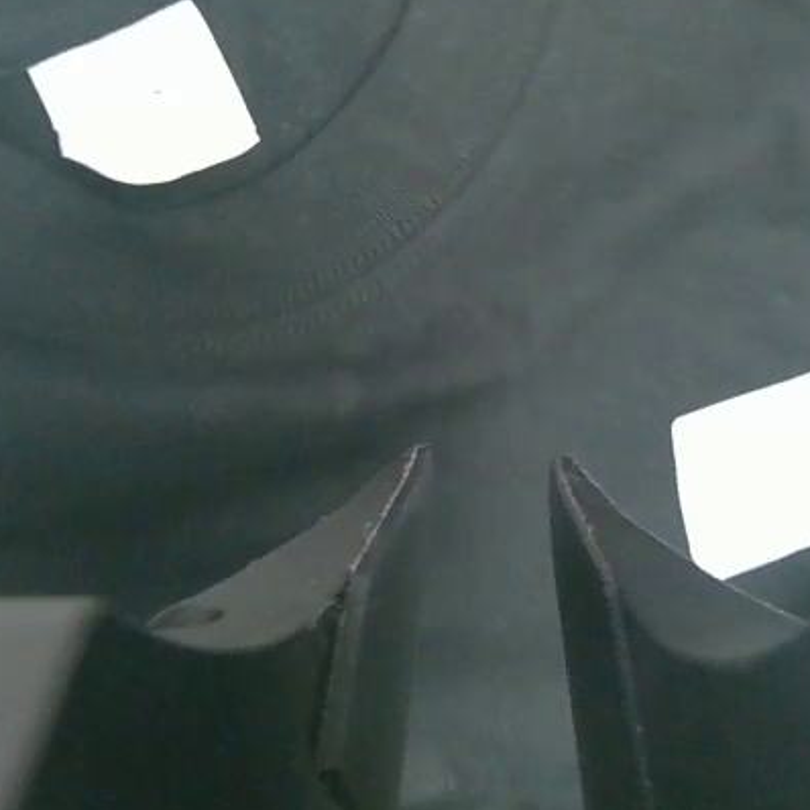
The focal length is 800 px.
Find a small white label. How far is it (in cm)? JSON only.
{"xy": [147, 110], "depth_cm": 14.0}
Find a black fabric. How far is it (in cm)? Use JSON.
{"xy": [654, 151], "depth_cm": 16.4}
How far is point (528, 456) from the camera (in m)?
0.19
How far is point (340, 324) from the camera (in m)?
0.16
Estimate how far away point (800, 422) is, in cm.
19.9
